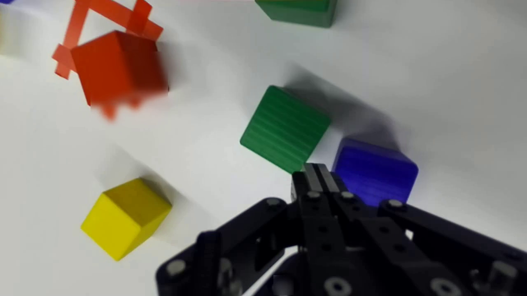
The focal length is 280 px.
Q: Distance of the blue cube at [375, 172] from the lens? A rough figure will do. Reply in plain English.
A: 19 centimeters, roughly.
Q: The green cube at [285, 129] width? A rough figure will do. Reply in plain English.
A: My estimate is 5 centimeters.
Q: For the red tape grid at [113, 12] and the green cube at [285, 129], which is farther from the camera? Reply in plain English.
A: I'd go with the red tape grid.
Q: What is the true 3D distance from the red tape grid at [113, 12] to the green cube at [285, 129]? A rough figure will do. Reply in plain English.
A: Looks like 21 centimeters.
